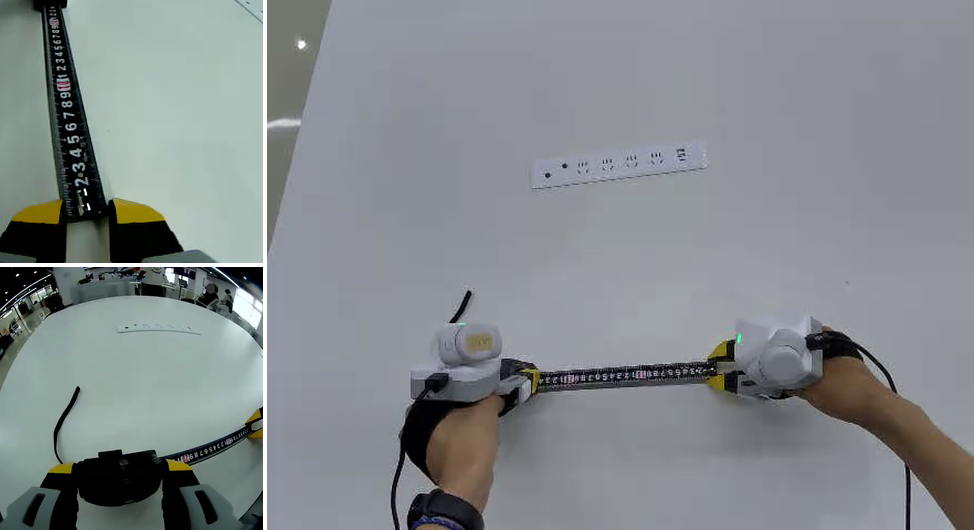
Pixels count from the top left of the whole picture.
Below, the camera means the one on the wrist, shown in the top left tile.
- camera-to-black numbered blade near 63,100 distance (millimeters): 154
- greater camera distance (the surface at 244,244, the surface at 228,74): surface at 228,74
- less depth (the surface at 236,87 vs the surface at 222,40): surface at 236,87
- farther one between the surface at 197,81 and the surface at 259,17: surface at 259,17
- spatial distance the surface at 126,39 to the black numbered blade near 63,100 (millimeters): 110
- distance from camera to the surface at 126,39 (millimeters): 220
